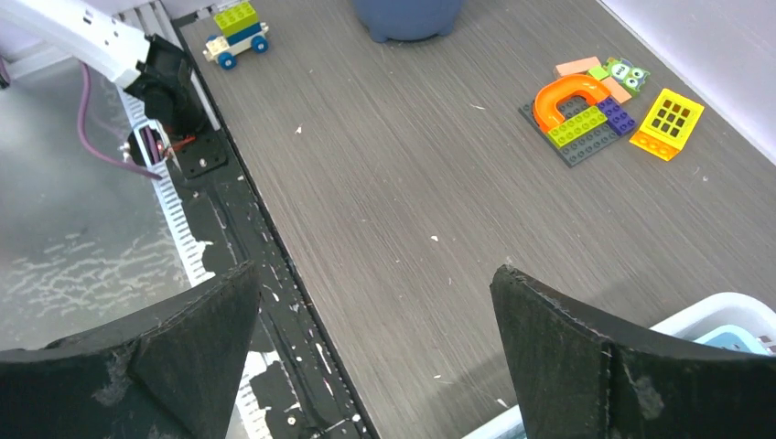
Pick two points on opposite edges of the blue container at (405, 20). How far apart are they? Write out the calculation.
Actual size ≈ 15.9 cm
Edges: (361, 21), (454, 21)
Size in the image = 454 − 361 = 93 px
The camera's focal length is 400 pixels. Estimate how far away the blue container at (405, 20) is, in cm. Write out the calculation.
Depth = focal length × actual size ÷ size in the image = 400 × 15.9 ÷ 93 = 68.4 cm
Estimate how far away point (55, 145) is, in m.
0.635
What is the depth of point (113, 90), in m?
0.672
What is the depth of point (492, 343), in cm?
50.8
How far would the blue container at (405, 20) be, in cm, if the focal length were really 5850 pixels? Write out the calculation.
Depth = focal length × actual size ÷ size in the image = 5850 × 15.9 ÷ 93 = 1000.2 cm
